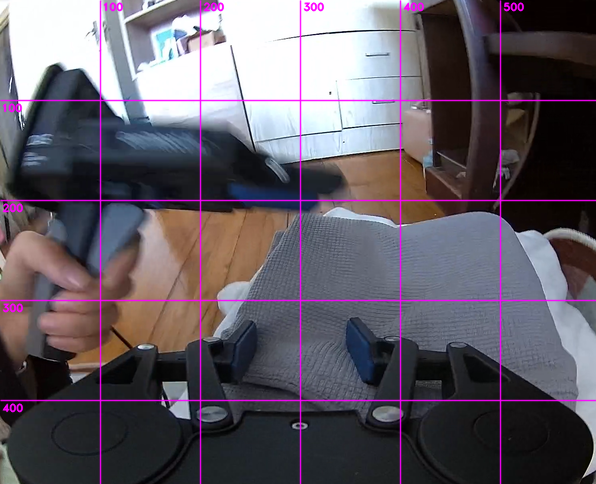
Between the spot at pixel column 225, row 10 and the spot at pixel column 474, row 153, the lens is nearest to the spot at pixel column 474, row 153.
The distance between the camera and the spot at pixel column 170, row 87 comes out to 1106mm.
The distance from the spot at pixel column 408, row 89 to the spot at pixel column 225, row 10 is 835mm.
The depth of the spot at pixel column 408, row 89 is 1096mm.
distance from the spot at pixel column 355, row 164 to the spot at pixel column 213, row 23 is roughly 972mm
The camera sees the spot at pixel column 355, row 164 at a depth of 1144mm.
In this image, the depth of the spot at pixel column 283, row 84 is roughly 1106mm.
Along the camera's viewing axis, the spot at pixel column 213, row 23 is 1111mm out.
